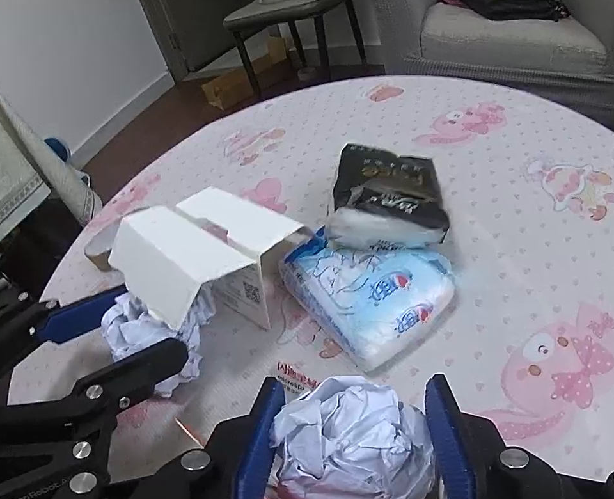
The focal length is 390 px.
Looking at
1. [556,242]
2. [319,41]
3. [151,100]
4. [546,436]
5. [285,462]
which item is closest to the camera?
[285,462]

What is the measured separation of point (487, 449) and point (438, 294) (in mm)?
90

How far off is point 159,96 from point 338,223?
2.39m

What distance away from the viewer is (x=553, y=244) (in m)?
0.17

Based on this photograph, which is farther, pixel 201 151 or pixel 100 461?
pixel 201 151

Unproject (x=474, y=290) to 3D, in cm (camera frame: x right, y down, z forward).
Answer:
(7.7, 1.9, 17.0)

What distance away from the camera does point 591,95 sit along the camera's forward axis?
734mm

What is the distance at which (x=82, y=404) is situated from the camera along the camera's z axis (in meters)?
0.12

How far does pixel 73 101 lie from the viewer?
1.71 meters

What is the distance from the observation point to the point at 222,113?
1.65 metres

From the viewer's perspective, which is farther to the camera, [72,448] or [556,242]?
[556,242]

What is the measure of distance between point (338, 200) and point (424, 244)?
4.2 centimetres

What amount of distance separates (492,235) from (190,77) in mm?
2462

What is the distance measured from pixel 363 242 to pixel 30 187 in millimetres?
688

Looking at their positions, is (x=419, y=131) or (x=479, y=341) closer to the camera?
(x=479, y=341)

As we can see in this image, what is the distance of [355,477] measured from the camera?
0.09 m

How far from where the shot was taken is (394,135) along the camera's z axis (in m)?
0.27

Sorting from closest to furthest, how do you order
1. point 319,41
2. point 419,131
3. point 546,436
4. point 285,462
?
point 285,462, point 546,436, point 419,131, point 319,41

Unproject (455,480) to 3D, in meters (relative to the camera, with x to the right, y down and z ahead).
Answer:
(0.032, 0.051, 0.071)

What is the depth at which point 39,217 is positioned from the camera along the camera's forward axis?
0.72m

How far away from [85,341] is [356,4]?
1.64m

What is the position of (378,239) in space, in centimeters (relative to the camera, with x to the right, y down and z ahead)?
(3.1, -0.4, 16.9)

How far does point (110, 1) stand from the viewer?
1664 millimetres
